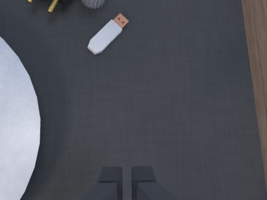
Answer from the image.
**Question:** What distance separates the plug at pixel (x=107, y=34) from the camera in inches?
**Answer:** around 10.3 inches

**Question:** Verify: point (x=138, y=148) has smaller depth from the camera than point (x=9, y=155). True or false?
**Answer:** false

**Question:** Not the pixel distance, the real one: how far is point (x=52, y=151) from the plug at pixel (x=107, y=34) in inches?
**Answer:** around 4.7 inches

**Question:** I'm wondering how far point (x=9, y=155) is from point (x=48, y=64). (Unit: inches)
**Answer:** around 3.4 inches

**Question:** Estimate the distance between the camera and point (x=91, y=47). (Unit: inches)
**Answer:** around 10.1 inches

**Question:** At what distance from the camera does point (x=48, y=64) appear in inches?
**Answer:** around 9.8 inches

**Question:** Depth reading at point (x=25, y=3) in inches?
**Answer:** around 10.0 inches

